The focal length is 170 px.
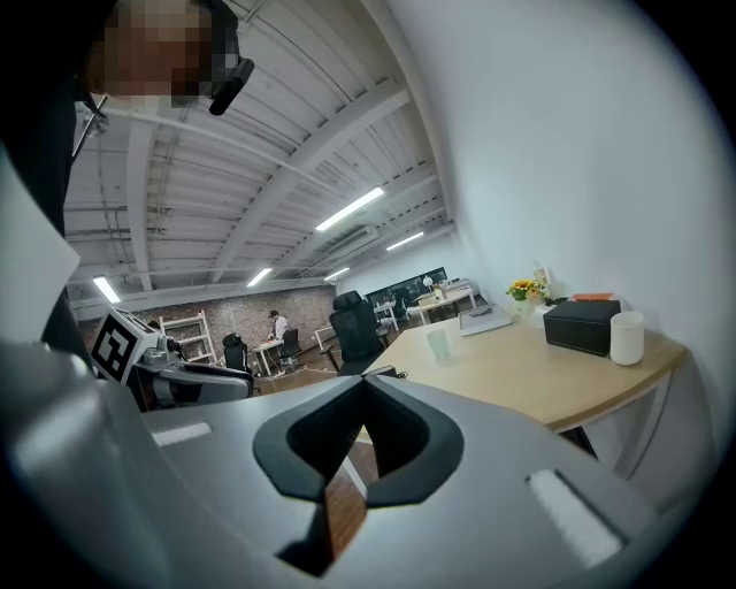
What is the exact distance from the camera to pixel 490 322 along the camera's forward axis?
0.709 meters

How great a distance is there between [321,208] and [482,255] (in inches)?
117.86

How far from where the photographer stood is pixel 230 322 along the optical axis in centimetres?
398.3

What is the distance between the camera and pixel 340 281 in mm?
5241

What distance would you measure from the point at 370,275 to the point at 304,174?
3572 millimetres

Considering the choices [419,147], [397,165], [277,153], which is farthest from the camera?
[397,165]

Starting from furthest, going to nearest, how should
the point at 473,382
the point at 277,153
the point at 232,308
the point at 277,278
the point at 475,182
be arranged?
the point at 277,278 → the point at 232,308 → the point at 277,153 → the point at 475,182 → the point at 473,382

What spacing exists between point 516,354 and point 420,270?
4.534m

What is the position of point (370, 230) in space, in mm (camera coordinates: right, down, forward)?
(44, -1488, 4074)

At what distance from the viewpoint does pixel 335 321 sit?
1.917 meters

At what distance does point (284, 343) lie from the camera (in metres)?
3.962

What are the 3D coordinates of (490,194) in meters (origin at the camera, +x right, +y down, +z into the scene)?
(0.983, -0.786, 1.132)

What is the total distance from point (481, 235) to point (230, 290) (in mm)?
5698

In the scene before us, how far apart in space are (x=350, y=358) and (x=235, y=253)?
2.933 metres

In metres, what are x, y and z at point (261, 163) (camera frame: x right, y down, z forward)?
(-1.329, -1.586, 1.659)

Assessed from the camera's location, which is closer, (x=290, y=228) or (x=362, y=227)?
(x=290, y=228)

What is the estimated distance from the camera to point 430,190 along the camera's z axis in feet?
11.705

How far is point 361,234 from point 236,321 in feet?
13.722

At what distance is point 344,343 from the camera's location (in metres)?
1.882

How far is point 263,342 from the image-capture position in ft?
15.144

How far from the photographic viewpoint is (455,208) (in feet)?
10.223

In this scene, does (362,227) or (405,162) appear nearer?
(405,162)

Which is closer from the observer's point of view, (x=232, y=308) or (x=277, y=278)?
(x=232, y=308)
